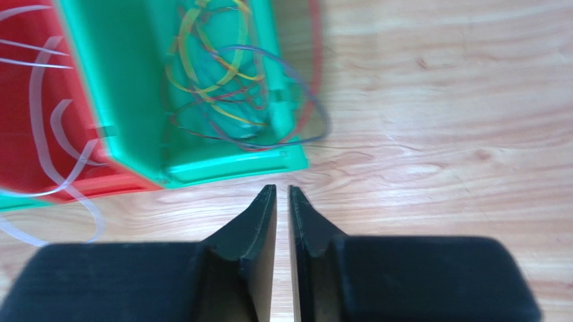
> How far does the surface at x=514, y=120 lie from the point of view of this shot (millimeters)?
About 207 mm
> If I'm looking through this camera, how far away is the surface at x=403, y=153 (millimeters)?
About 228 mm
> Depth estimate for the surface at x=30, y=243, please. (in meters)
About 0.33 m
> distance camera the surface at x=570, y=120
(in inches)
About 8 in
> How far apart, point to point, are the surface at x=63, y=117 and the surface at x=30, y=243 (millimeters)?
About 178 mm
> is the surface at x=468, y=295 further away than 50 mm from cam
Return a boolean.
False
